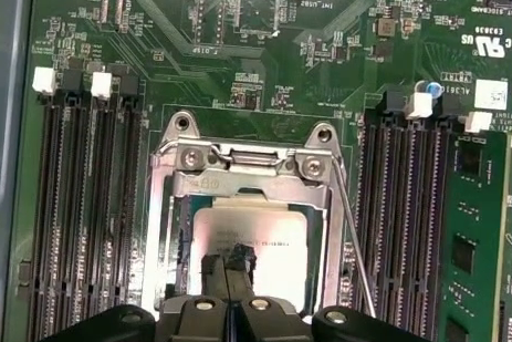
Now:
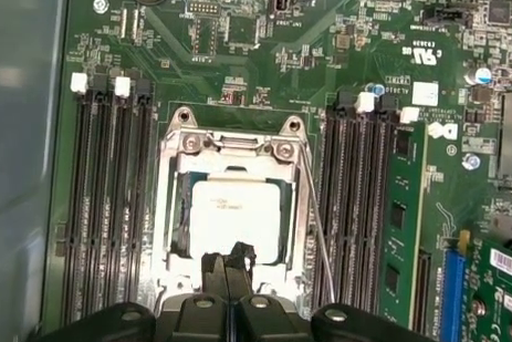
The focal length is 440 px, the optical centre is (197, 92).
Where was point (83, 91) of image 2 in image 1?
[50, 91]
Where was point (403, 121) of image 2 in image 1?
[469, 129]
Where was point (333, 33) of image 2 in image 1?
[373, 17]
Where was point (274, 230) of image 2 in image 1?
[300, 272]
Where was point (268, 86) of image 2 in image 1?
[290, 85]
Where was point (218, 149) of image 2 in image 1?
[226, 167]
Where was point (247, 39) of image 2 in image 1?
[263, 24]
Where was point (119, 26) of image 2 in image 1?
[100, 7]
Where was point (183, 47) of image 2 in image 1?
[181, 34]
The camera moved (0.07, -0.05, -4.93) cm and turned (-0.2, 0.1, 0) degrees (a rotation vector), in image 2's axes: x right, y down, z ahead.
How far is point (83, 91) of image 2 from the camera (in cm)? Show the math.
In image 1: (50, 91)
Lens distortion: small
Without the rotation = (50, 91) rotated by (0.2, -0.1, 0) degrees = (49, 89)
Disparity in x = 49 - 83 = -34 px
Pixels from centre = 49 - 197 = -148 px
Depth = (focal length · move right - pixels from centre · move ahead) / disparity = (440 · 0.07 - (-148) · (-4.93)) / (-34) = (30.8 - 729.64) / (-34) = -698.84 / (-34) = 20.6 cm
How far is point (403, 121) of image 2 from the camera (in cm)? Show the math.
In image 1: (469, 129)
Lens distortion: small
Without the rotation = (469, 129) rotated by (0.2, -0.1, 0) degrees = (468, 127)
Disparity in x = 468 - 403 = 65 px
Pixels from centre = 468 - 197 = 271 px
Depth = (focal length · move right - pixels from centre · move ahead) / disparity = (440 · 0.07 - 271 · (-4.93)) / 65 = (30.8 - (-1336.03)) / 65 = 1366.83 / 65 = 21.0 cm
